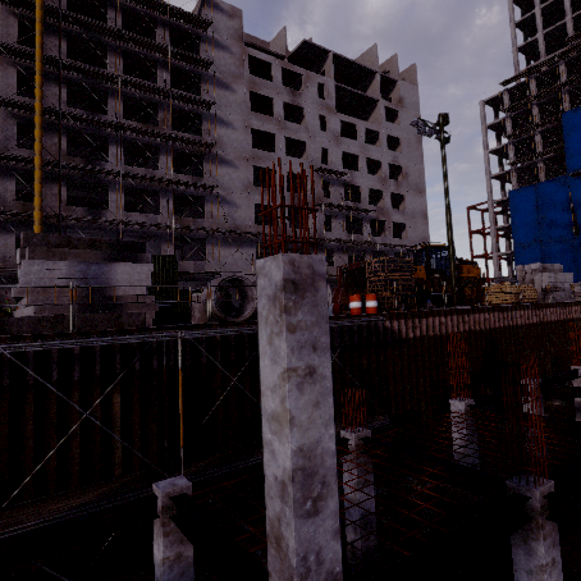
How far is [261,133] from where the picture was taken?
4529 centimetres

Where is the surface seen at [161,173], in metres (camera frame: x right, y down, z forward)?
(-11.25, -10.49, 37.70)

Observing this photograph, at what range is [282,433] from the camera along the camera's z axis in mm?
4523

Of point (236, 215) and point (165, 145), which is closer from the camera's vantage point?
point (165, 145)

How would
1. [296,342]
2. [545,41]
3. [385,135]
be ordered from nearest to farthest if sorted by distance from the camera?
[296,342], [385,135], [545,41]

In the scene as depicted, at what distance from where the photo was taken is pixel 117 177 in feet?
116

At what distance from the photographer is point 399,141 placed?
55.1m

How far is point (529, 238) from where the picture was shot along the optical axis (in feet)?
171

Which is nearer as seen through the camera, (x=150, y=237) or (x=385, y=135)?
(x=150, y=237)

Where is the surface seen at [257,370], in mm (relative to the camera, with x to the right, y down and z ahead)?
(-1084, 2796, 14750)

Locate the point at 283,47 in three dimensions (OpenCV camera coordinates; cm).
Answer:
(-74, -3071, 5130)

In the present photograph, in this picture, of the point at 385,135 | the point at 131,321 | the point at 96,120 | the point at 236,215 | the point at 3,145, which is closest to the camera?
the point at 131,321

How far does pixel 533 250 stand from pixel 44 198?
5448 cm

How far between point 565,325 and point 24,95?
4767 centimetres

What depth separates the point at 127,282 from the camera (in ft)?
52.2

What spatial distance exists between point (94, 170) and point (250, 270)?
15.6 metres

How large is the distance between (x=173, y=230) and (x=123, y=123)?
9337 millimetres

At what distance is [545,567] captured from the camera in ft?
22.4

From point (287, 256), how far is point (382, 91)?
62628 mm

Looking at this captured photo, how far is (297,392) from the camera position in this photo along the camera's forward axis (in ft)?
14.7

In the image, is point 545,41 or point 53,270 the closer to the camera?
point 53,270

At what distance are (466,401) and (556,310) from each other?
18.5 m

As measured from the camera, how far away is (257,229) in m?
42.2
